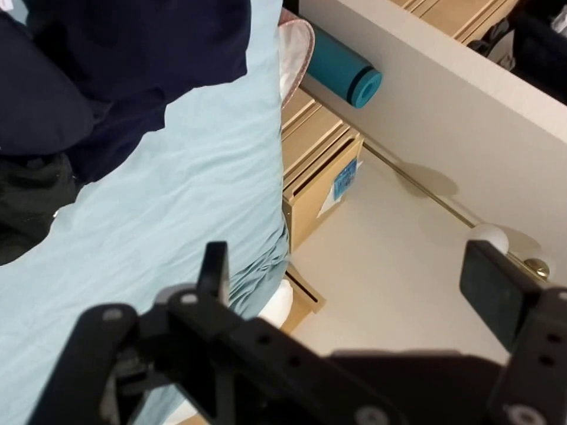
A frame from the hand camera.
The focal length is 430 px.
Q: From where this photo was taken, how far away is the bed seen at (139, 218)? In cm, please. A rough figure will do. Don't use digits.
A: Sixty-four centimetres.
Q: From the camera, how far is the point at (142, 154)? In cm, please. A rough figure will do. Don't use digits.
A: Fifty-five centimetres.
Q: Depth of the point at (62, 218) minus depth of the point at (48, 190)? In cm, please. A rough figure will do. Don't use digits.
A: Eighteen centimetres.
Q: Which lies at a shorter distance from the camera: the point at (315, 79) or the point at (189, 157)?
A: The point at (189, 157).
Q: Give an estimate of the distance between the point at (189, 157) and the bed seen at (139, 218). In cm, please. A rough figure will do. Don't use digits.
A: Twelve centimetres.
Q: Camera distance of the point at (447, 220)? In cm, please. A rough figure will do. Don't use digits.
A: One hundred ninety-four centimetres.
Q: What is the distance between the camera and the point at (387, 189)? In cm, please. A rough figure will do. Don't use digits.
A: Two hundred one centimetres.
